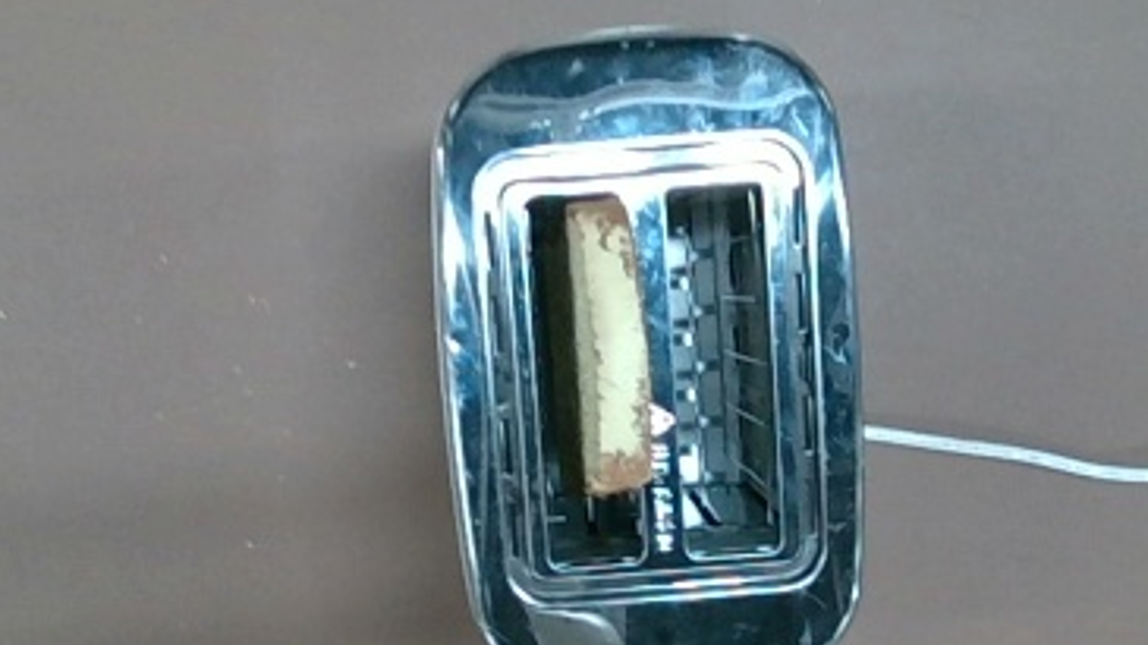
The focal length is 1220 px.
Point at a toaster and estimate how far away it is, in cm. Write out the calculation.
Position in the image: (646, 618)
Opposite edges: (440, 383), (858, 360)
Size in pixels = √((858 - 440)² + (383 - 360)²) = 419 px
Actual size ≈ 15.6 cm
Distance = focal length · actual size / size in pixels = 1220 · 15.6 / 419 = 45.4 cm
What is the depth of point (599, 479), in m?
0.431
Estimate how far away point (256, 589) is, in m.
0.644
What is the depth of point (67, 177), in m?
0.617
